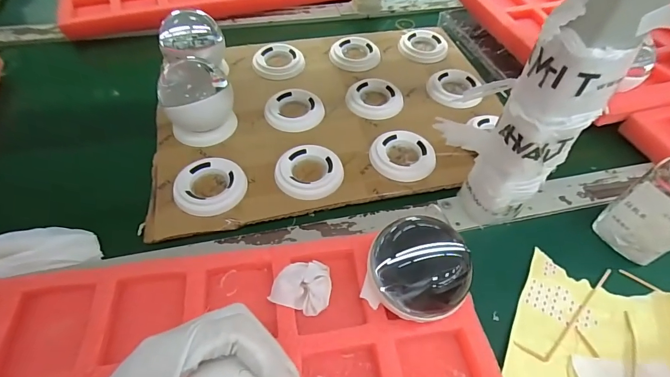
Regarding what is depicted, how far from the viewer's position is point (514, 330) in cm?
30.9

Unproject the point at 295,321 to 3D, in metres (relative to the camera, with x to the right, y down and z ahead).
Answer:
(-0.030, 0.103, 0.285)

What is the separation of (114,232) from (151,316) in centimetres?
39.5

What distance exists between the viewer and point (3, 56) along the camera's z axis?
0.48m

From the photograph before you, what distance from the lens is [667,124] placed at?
45.8 cm

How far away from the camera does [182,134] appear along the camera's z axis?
420 millimetres

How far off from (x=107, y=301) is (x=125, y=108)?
46.6 cm

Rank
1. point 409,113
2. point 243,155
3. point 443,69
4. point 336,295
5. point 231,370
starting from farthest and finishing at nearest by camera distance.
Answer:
1. point 443,69
2. point 409,113
3. point 243,155
4. point 336,295
5. point 231,370

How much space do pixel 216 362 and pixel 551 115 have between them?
0.27 m

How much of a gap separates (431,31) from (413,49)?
5.0cm

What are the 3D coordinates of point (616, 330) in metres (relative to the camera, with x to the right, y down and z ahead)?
(0.236, 0.120, 0.315)

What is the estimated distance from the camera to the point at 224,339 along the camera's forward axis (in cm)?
19.7

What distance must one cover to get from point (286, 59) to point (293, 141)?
15.4 centimetres

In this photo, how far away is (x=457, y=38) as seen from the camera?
59.1 cm

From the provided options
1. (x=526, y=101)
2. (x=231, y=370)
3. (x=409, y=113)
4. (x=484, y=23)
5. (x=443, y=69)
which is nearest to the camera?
(x=231, y=370)

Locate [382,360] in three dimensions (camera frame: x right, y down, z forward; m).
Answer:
(0.034, 0.123, 0.265)

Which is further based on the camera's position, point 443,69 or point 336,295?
point 443,69

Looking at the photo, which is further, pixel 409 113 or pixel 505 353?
pixel 409 113

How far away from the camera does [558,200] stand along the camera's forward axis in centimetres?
40.1

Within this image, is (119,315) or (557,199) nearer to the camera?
(119,315)

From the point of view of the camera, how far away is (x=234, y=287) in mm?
304

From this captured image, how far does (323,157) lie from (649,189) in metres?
0.30

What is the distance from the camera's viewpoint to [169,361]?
0.619 feet
